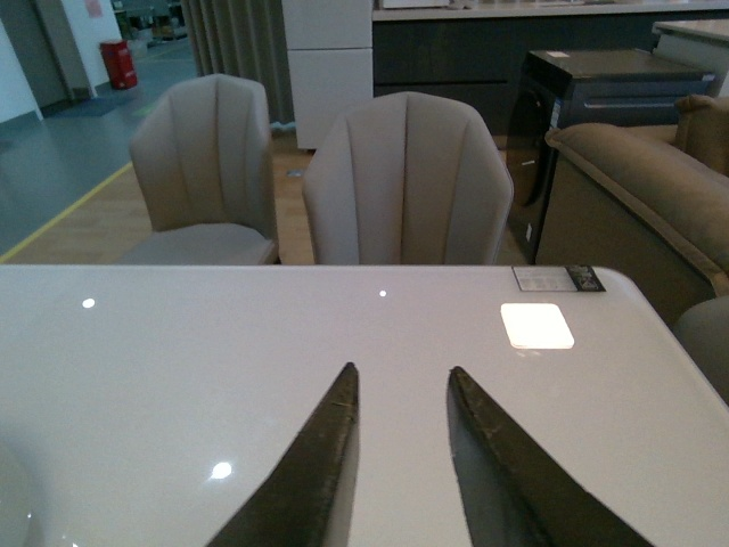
Of the spot at [325, 496] and the spot at [224, 382], is the latter farther from the camera?
Answer: Yes.
Compute the depth of the spot at [444, 112] in camera coordinates. In inches, please. Just the number.
Answer: 40.5
Find the distance between the spot at [554, 276] and the camera. In inches, please. Just the number.
Answer: 30.6
